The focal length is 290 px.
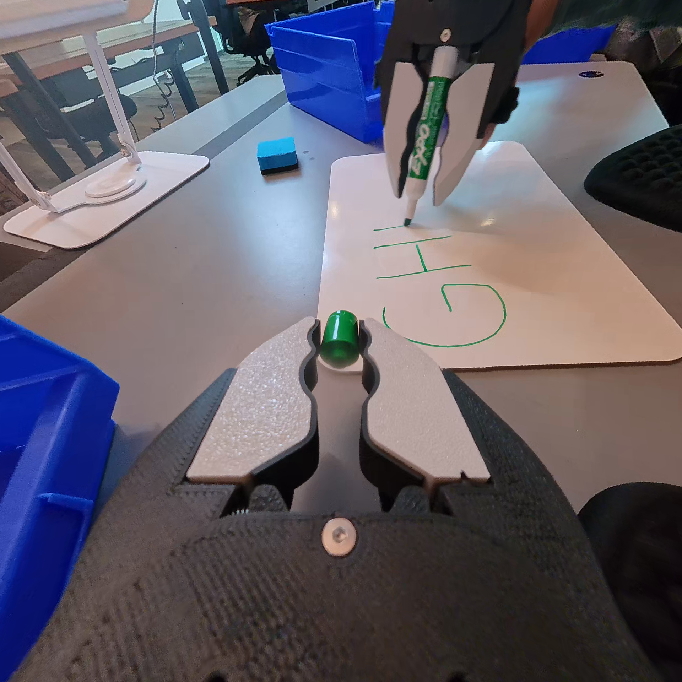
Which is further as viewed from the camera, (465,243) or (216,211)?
(216,211)

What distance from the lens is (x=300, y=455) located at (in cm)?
7.0

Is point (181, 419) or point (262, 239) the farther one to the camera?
point (262, 239)

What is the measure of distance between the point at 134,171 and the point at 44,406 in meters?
0.401

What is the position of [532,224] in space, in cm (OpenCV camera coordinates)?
(17.0, -10.3, 25.4)

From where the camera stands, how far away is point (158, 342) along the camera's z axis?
0.217 m

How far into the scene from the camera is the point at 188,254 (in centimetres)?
28.3

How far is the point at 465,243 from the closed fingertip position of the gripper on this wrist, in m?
0.167

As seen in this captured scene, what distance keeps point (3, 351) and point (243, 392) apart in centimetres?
12.8

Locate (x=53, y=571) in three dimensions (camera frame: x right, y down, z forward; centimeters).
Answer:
(-10.9, 8.7, 10.8)

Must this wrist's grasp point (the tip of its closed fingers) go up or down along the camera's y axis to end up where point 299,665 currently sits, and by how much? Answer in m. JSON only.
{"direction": "down", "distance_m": 0.051}

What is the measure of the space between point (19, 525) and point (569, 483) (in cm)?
22.7

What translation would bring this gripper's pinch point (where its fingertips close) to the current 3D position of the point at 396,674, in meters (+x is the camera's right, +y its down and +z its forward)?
(0.007, 0.052, -0.108)

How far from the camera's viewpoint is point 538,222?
25.5 centimetres

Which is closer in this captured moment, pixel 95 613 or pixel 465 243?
pixel 95 613

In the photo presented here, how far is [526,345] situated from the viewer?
0.183 metres

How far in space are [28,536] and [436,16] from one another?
13.60 inches

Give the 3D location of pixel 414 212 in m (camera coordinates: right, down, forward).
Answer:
(0.067, -0.116, 0.259)

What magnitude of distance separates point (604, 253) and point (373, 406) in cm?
25.8

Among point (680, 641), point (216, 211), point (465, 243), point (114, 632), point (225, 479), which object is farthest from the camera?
point (216, 211)

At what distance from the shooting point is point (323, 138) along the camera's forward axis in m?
0.425

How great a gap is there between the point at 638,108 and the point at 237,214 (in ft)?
1.746

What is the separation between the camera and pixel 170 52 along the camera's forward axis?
1.527 meters

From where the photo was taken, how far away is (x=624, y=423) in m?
0.150

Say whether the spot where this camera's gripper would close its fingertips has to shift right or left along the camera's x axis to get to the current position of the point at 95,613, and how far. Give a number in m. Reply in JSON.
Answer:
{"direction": "left", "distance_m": 0.037}

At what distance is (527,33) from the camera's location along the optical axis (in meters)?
0.203

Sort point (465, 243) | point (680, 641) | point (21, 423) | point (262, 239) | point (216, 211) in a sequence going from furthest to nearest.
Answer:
1. point (216, 211)
2. point (262, 239)
3. point (465, 243)
4. point (21, 423)
5. point (680, 641)
